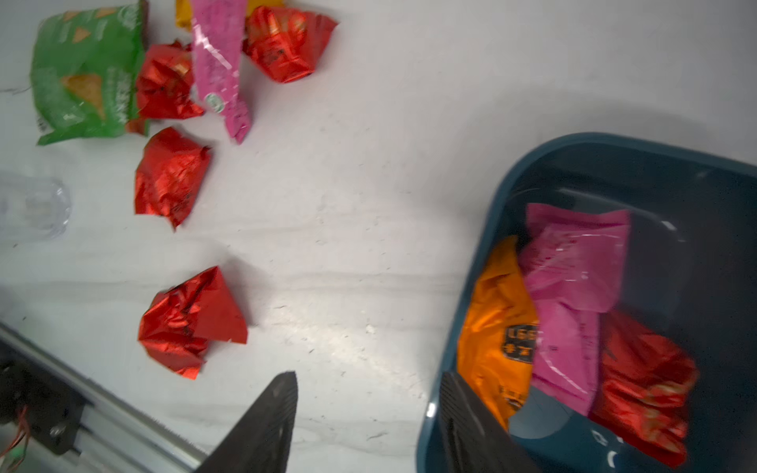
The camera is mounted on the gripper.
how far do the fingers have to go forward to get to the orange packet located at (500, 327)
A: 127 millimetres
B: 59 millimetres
B
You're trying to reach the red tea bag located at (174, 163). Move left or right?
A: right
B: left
B
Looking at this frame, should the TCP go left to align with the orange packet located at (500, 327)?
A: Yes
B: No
B
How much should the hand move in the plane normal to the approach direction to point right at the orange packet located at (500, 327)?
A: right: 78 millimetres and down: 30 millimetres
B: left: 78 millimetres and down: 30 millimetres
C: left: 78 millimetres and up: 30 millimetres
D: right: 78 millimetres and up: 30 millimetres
A
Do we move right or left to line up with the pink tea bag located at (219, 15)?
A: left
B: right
A
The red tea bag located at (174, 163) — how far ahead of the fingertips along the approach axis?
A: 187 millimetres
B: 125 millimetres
A
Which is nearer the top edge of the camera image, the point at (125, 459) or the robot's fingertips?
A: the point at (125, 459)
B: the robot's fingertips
B
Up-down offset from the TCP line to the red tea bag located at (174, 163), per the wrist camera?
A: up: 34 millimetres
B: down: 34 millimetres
A
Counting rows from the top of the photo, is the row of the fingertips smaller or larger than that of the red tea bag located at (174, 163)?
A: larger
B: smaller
A
